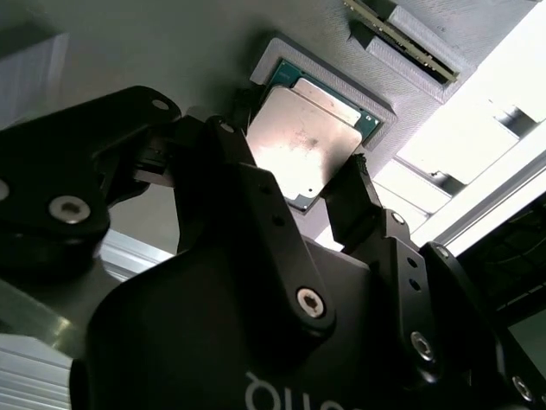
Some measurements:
**Question:** What's the camera depth reading for the point at (431,229) (centimeters)?
**Answer:** 19.4 cm

**Question:** From this vantage point, how far off is the point at (486,120) (centimeters)?
**Answer:** 15.4 cm

**Question:** Distance from camera to the point at (538,232): does it exceed 200 cm? True or false?
**Answer:** false

**Question:** Give me the range from the camera to the point at (23,376). (in centimeters)
**Answer:** 31.8 cm

**Question:** Estimate the distance that separates the point at (541,164) and the point at (486,120). (in centimeters)
**Answer:** 4.0 cm

**Question:** Guess how far the point at (441,67) is from the lens. (in centimeters)
**Answer:** 10.9 cm

